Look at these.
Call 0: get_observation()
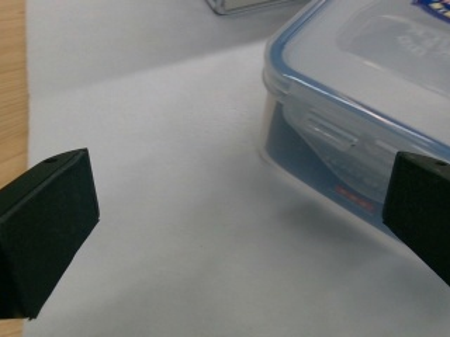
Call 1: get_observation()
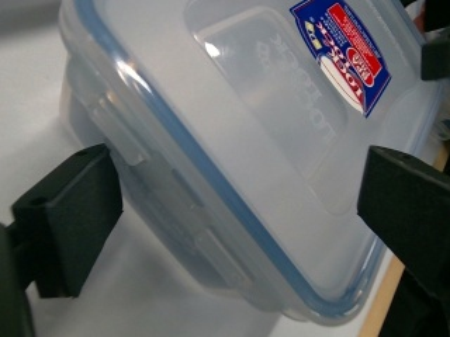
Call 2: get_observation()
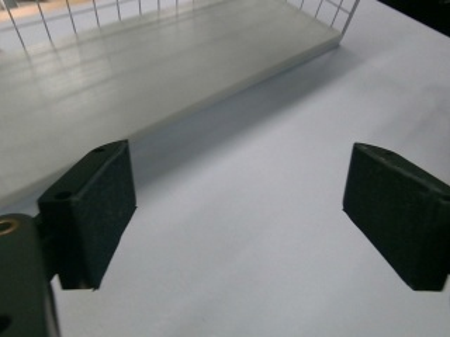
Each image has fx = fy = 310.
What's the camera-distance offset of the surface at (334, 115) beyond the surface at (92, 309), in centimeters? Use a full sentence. The front-to-back separation from the surface at (92, 309) back to the surface at (334, 115) is 13.1 centimetres.
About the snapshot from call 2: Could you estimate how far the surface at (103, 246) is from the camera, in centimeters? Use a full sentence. The depth of the surface at (103, 246) is 8.3 centimetres.
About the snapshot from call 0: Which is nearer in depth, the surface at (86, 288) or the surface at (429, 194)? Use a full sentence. Out of the surface at (86, 288) and the surface at (429, 194), closest to the camera is the surface at (429, 194).
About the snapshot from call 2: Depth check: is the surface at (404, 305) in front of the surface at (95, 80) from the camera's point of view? Yes
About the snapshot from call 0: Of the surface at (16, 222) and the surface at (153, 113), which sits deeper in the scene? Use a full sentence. Ranking the surface at (16, 222) and the surface at (153, 113) by depth, the farther comes out as the surface at (153, 113).
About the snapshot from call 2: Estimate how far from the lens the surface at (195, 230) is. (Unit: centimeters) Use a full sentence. From the lens, the surface at (195, 230) is about 20.9 centimetres away.
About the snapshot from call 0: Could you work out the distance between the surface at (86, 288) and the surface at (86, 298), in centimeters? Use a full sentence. A string stretched from the surface at (86, 288) to the surface at (86, 298) would measure 0.4 centimetres.
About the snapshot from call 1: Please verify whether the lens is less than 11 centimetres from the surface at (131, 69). Yes
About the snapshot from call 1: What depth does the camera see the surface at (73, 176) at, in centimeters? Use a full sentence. The surface at (73, 176) sits 7.6 centimetres from the camera.
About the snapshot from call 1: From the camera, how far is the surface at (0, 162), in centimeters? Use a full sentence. The image puts the surface at (0, 162) at a depth of 11.4 centimetres.
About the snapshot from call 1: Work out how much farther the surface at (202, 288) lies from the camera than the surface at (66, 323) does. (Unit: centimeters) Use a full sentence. Taking the surface at (66, 323) as the reference, the surface at (202, 288) is farther away by 3.0 centimetres.
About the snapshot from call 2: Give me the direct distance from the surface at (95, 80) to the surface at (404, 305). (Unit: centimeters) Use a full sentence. Measured in 3D, the distance from the surface at (95, 80) to the surface at (404, 305) is 29.2 centimetres.
